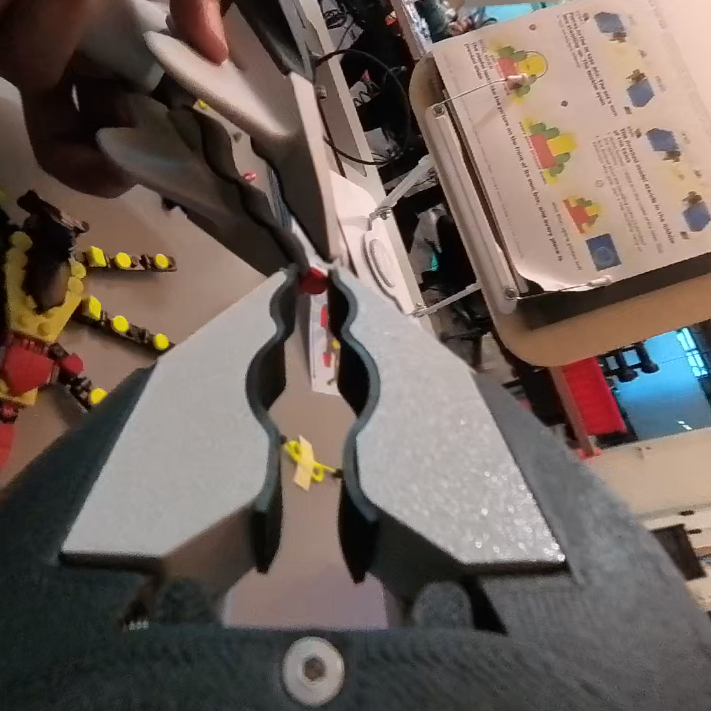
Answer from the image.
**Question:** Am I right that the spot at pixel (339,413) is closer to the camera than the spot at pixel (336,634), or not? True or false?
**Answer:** False

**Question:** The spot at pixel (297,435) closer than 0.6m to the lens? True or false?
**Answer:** True

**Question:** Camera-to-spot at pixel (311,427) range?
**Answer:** Relative to the camera, the spot at pixel (311,427) sits at a depth of 0.372m.

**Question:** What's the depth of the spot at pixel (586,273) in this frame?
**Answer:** The spot at pixel (586,273) lies at roughly 0.488m from the camera.

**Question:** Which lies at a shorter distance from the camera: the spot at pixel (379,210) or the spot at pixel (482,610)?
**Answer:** Of the two, the spot at pixel (379,210) and the spot at pixel (482,610), the one nearest the camera is the spot at pixel (482,610).

